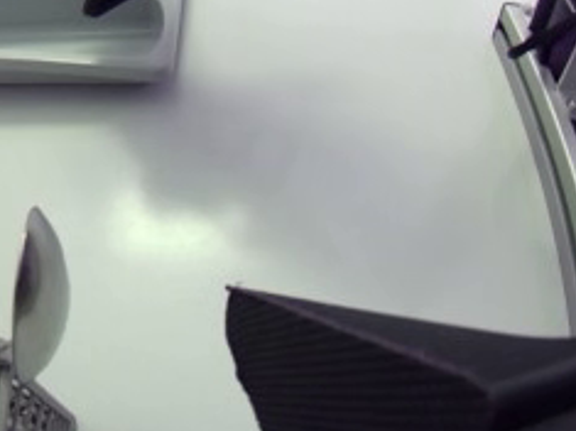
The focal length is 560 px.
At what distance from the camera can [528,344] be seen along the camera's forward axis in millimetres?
67

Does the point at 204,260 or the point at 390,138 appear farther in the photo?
the point at 390,138

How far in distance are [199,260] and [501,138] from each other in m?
0.237

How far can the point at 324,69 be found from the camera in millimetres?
408

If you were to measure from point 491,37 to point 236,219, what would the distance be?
28.2 cm

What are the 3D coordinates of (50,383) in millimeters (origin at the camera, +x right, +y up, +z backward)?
(-122, -94, -273)

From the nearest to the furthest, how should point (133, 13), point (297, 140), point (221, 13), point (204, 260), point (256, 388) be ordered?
point (256, 388), point (204, 260), point (297, 140), point (133, 13), point (221, 13)

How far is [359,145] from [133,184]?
6.01 inches

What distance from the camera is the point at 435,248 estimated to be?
0.340 metres

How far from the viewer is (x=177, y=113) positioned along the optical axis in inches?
14.75

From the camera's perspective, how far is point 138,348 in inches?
11.41

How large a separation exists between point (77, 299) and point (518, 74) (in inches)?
14.02

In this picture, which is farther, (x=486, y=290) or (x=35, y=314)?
(x=486, y=290)

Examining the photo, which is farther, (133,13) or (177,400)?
(133,13)

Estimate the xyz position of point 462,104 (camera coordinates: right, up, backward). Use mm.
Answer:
(136, 77, -402)

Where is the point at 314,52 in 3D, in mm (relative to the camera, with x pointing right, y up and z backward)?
(25, 122, -417)

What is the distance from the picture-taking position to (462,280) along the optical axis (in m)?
0.331

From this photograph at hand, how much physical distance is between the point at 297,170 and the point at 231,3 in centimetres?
17.3

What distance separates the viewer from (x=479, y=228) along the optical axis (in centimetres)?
35.0

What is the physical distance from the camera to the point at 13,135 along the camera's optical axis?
354 mm

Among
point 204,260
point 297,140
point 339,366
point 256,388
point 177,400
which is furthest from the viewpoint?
point 297,140

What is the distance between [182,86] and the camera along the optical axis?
1.274ft
